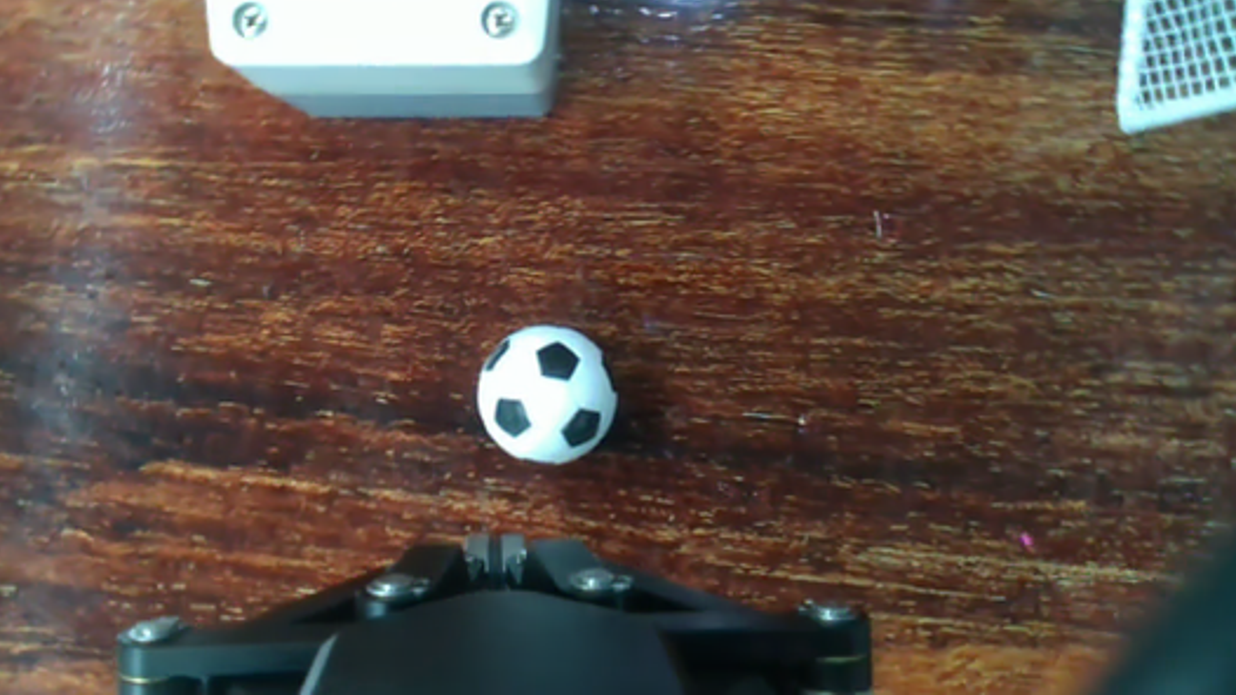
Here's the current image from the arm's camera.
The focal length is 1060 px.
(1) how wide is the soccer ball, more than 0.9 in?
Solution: Yep
